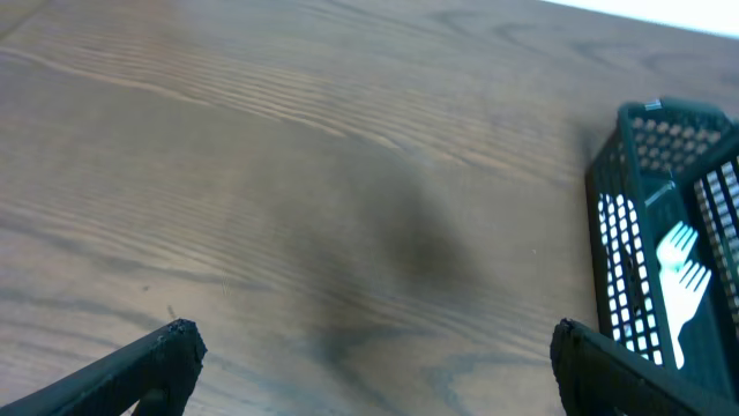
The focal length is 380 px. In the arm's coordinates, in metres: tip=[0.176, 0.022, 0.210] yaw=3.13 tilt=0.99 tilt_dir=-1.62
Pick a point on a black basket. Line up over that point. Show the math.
Black basket: pixel (663, 172)
Spot straight below the gripper: (349, 399)
Error right in the picture ≈ 0.322 m
Error up in the picture ≈ 0.216 m
Picture right, in the arm's axes = (cos(yaw), sin(yaw)) = (cos(3.13), sin(3.13)) = (-1.000, 0.012)
Picture up, in the arm's axes = (-sin(yaw), cos(yaw)) = (-0.012, -1.000)
Move = error right × picture right + error up × picture up = 0.322 × (-1.000, 0.012) + 0.216 × (-0.012, -1.000) = (-0.325, -0.212) m
New position = tip + move = (0.176, 0.022) + (-0.325, -0.212) = (-0.149, -0.190) m
Length of the move = √((-0.325)² + (-0.212)²) = 0.388 m
Already lined up (within 0.02 m)? 0.388 ≥ 0.02, so no
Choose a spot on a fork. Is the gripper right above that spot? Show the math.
Fork: pixel (676, 244)
Spot straight below the gripper: (349, 399)
Error right in the picture ≈ 0.307 m
Error up in the picture ≈ 0.136 m
Picture right, in the arm's axes = (cos(yaw), sin(yaw)) = (cos(3.13), sin(3.13)) = (-1.000, 0.012)
Picture up, in the arm's axes = (-sin(yaw), cos(yaw)) = (-0.012, -1.000)
Move = error right × picture right + error up × picture up = 0.307 × (-1.000, 0.012) + 0.136 × (-0.012, -1.000) = (-0.309, -0.132) m
New position = tip + move = (0.176, 0.022) + (-0.309, -0.132) = (-0.133, -0.110) m
Length of the move = √((-0.309)² + (-0.132)²) = 0.336 m
Lined up (within 0.02 m)? 0.336 ≥ 0.02, so no
